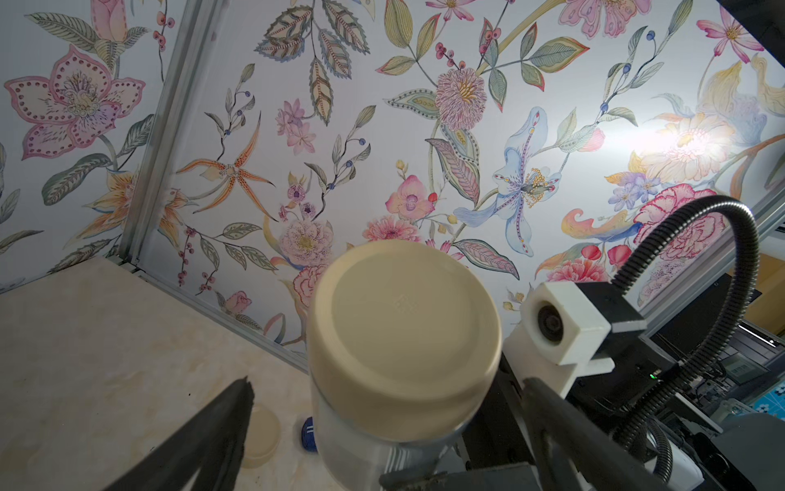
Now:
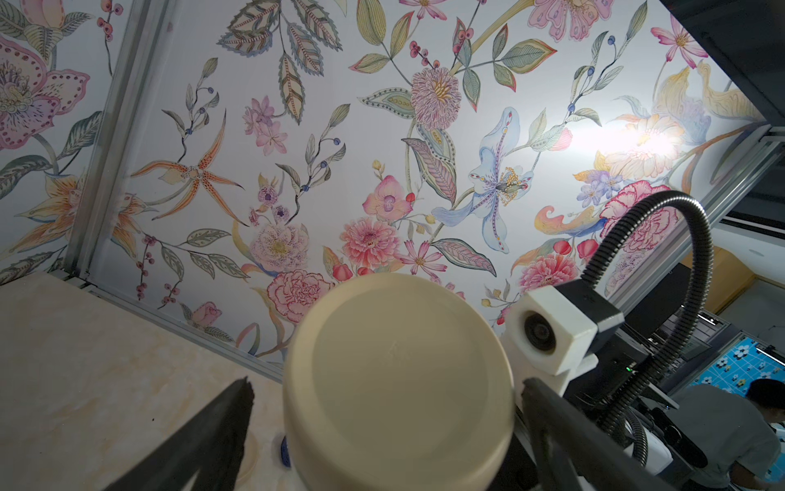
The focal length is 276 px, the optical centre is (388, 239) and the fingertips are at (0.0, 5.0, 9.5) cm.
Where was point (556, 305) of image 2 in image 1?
[570, 299]
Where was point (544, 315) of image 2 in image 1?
[556, 305]
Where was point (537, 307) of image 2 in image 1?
[551, 297]
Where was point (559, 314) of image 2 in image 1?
[571, 307]
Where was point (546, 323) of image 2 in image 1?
[557, 314]
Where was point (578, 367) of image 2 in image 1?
[588, 364]
